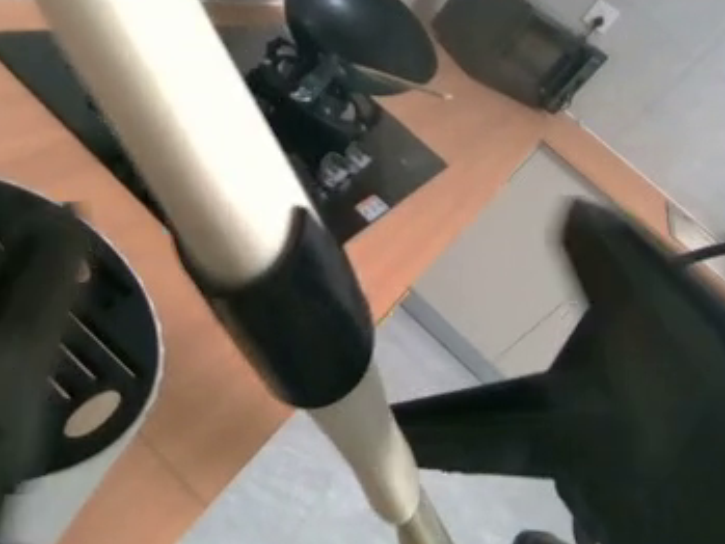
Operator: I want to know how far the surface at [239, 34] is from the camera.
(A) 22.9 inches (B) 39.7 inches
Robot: B
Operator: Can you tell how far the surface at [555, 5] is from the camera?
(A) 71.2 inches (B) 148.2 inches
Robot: A
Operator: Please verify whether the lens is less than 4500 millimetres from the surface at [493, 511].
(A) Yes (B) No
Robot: A
